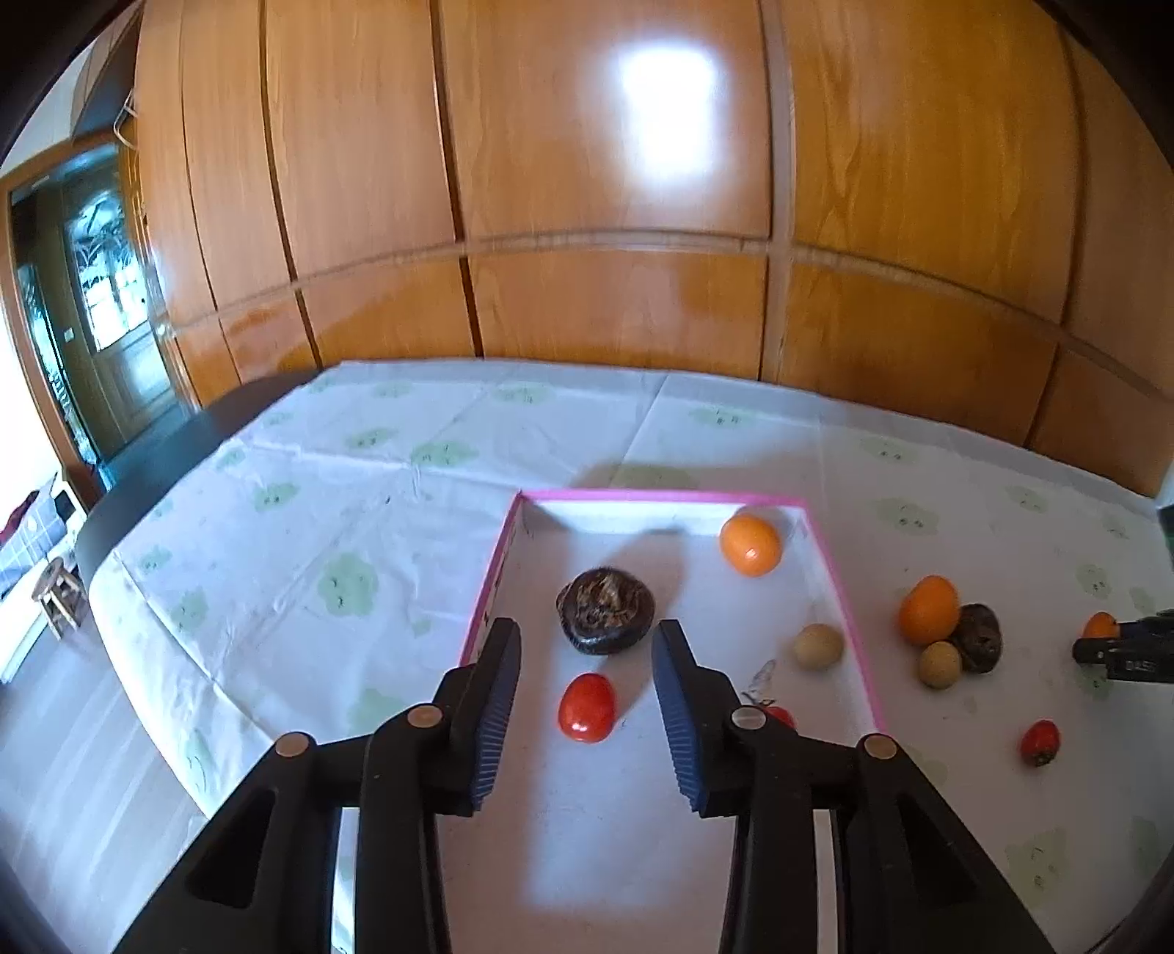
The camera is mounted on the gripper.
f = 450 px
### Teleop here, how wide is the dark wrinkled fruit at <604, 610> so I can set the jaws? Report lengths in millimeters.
roughly 48 millimeters

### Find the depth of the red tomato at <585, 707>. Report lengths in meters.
roughly 0.176 meters

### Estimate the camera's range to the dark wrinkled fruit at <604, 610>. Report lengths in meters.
roughly 0.212 meters

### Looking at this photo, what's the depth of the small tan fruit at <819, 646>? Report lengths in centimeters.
roughly 19.2 centimeters

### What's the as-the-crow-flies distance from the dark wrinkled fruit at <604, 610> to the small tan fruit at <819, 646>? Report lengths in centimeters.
roughly 10.9 centimeters

